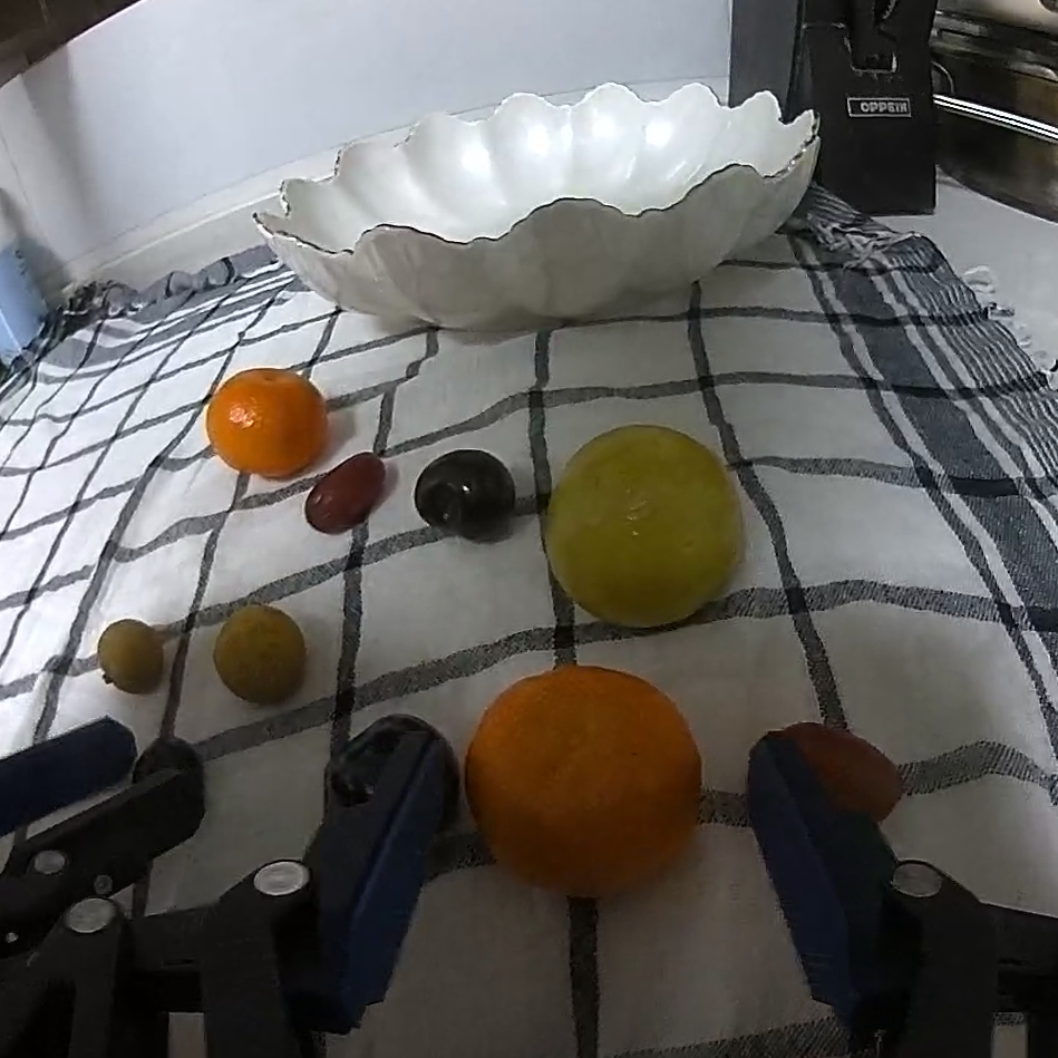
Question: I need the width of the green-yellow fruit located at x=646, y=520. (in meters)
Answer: 0.045 meters

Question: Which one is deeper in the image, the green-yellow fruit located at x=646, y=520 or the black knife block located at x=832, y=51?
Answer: the black knife block

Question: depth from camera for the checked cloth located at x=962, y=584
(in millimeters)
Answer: 166 millimeters

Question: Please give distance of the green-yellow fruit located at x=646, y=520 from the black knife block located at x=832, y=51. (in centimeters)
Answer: 32.3 centimeters

